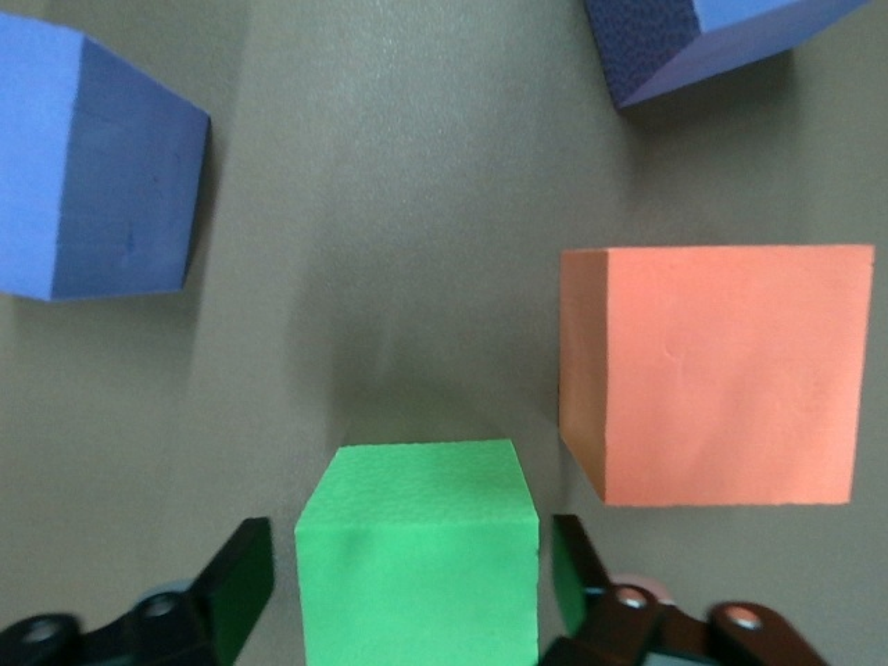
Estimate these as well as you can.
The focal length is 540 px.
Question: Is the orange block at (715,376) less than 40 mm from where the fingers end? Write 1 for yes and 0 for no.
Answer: 0

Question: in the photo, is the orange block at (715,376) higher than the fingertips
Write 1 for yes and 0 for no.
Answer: 1

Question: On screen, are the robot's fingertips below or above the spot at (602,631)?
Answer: above

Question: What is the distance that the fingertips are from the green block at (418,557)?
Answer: about 0.036 m

